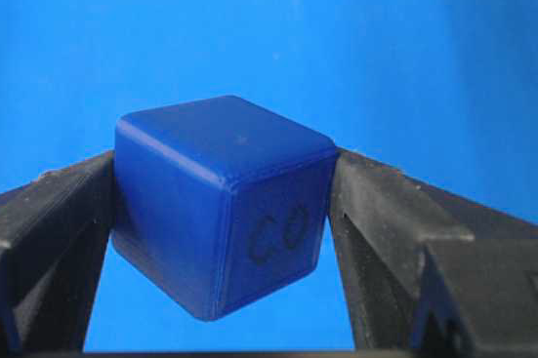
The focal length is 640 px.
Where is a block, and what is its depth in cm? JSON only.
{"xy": [224, 199], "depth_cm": 12.2}
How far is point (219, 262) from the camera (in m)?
0.128
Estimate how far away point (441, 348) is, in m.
0.081
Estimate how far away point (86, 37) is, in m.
0.438
